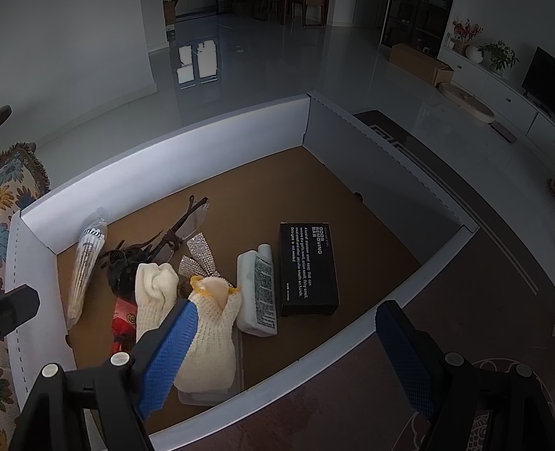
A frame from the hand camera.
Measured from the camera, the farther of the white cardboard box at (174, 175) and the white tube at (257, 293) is the white cardboard box.
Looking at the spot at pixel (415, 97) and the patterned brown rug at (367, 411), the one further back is the spot at pixel (415, 97).
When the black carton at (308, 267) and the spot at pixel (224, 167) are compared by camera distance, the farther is the spot at pixel (224, 167).
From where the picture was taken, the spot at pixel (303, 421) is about 0.206 meters away.
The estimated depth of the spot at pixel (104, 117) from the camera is 1.570 meters.
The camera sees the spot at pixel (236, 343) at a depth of 0.229 meters.
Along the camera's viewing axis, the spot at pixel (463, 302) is 0.279 meters out.
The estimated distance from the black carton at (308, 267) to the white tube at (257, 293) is 0.058 meters.
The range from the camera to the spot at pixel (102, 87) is 1.435 meters.
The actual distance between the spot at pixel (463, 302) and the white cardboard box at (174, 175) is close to 0.426 meters.
